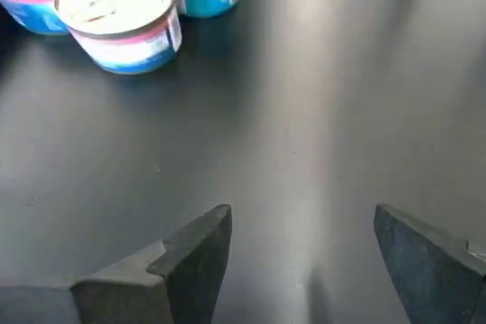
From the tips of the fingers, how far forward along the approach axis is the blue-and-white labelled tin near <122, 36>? 0.127 m
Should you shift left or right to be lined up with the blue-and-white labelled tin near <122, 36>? left
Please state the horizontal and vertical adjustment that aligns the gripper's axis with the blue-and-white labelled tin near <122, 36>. left: 0.121 m / up: 0.071 m
